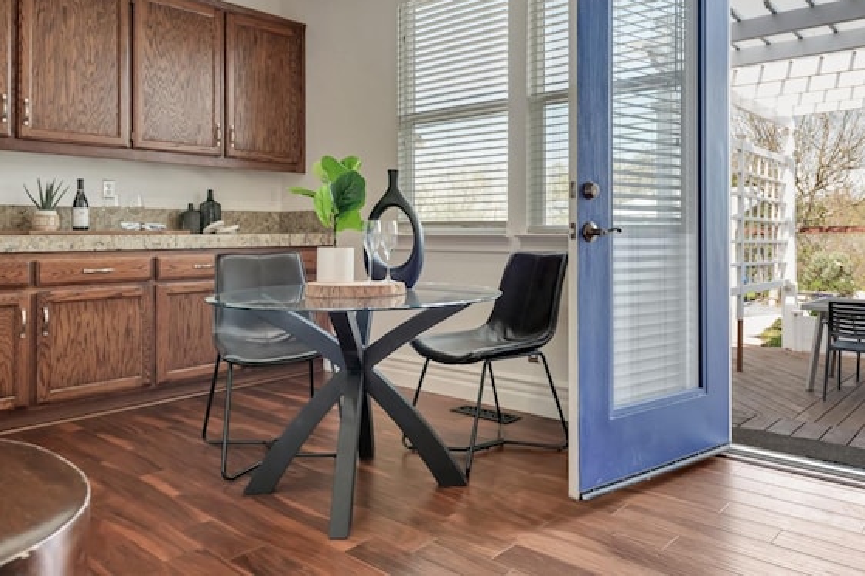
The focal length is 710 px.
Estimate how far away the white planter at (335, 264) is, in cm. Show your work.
Edges: (316, 264), (355, 264)
True span ~ 15.0 cm
Apparent span = 355 - 316 = 39 px
Depth = focal length * true span / apparent span = 710 * 15.0 / 39 = 273.1 cm
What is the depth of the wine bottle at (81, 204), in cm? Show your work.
Edges: (80, 178), (80, 230)
True span ~ 29.9 cm
Apparent span = 230 - 178 = 52 px
Depth = focal length * true span / apparent span = 710 * 29.9 / 52 = 408.2 cm
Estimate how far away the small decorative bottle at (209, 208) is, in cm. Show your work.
Edges: (209, 189), (201, 232)
True span ~ 29.2 cm
Apparent span = sqrt((209 - 201)**2 + (232 - 189)**2) = 44 px
Depth = focal length * true span / apparent span = 710 * 29.2 / 44 = 471.2 cm
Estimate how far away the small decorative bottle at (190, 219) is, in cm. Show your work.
Edges: (191, 202), (191, 232)
True span ~ 19.6 cm
Apparent span = 232 - 202 = 30 px
Depth = focal length * true span / apparent span = 710 * 19.6 / 30 = 463.9 cm
